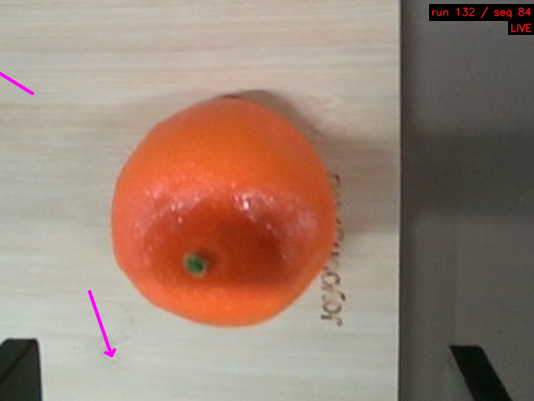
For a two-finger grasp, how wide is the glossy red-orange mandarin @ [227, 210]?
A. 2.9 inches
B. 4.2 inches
A
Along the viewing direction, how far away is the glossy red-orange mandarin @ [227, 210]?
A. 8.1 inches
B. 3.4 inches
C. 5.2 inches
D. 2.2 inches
A
